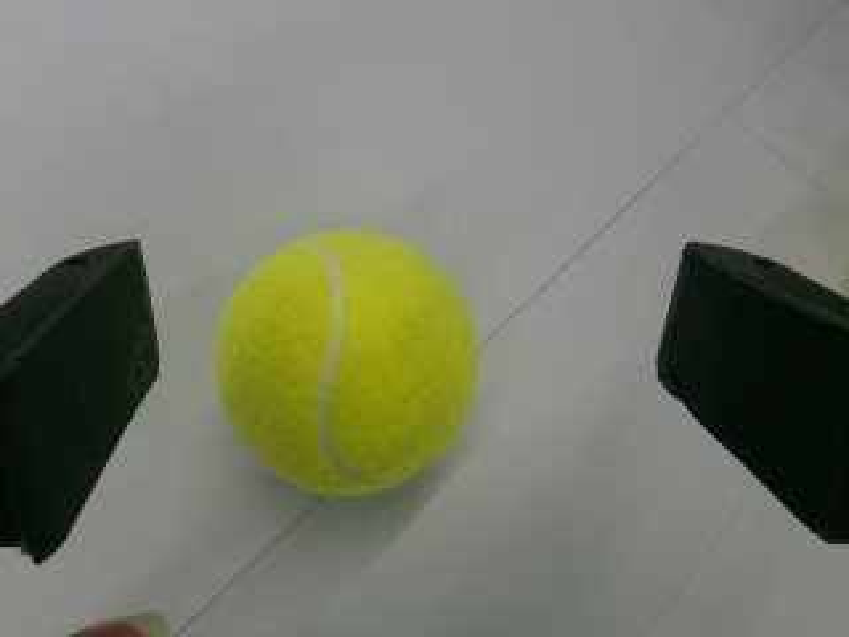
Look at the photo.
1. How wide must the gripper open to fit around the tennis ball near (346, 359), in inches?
2.4 inches
